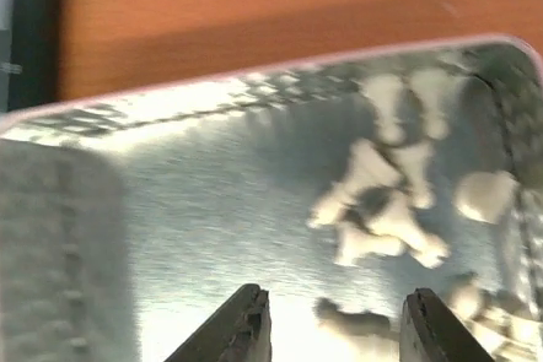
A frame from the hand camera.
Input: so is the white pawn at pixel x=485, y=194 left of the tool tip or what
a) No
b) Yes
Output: a) No
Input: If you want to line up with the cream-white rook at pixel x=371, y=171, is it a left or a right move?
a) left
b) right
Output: b) right
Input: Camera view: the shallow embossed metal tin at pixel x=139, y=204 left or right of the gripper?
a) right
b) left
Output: b) left
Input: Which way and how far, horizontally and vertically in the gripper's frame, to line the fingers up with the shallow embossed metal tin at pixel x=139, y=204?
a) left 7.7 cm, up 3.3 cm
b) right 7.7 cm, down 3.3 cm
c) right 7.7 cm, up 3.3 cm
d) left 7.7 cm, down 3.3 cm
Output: d) left 7.7 cm, down 3.3 cm
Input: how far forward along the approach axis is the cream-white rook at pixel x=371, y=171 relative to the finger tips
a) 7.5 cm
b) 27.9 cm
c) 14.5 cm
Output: a) 7.5 cm
